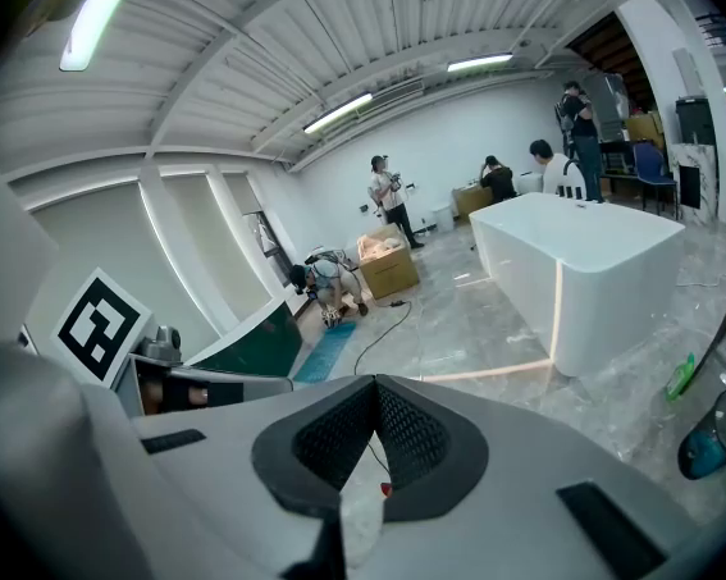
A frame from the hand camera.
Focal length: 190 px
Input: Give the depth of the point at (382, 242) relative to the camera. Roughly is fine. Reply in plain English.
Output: Measured from the camera, the point at (382, 242) is 90 inches away.
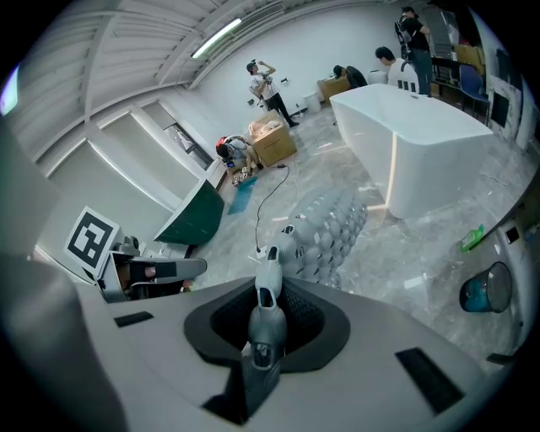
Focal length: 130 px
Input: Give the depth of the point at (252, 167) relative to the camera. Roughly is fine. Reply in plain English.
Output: Measured from the camera, the point at (252, 167) is 84 inches away.
